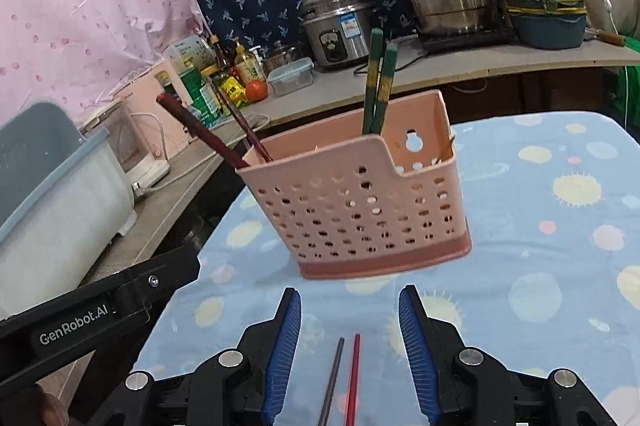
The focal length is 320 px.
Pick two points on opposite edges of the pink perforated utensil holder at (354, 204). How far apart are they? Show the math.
Physical span ≈ 15.8 cm
Edge pixels: (335, 116), (378, 274)
Span in the image = √((378 − 335)² + (274 − 116)²) = 164 px
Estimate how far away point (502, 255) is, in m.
0.276
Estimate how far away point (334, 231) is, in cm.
29.4
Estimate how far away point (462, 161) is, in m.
0.414
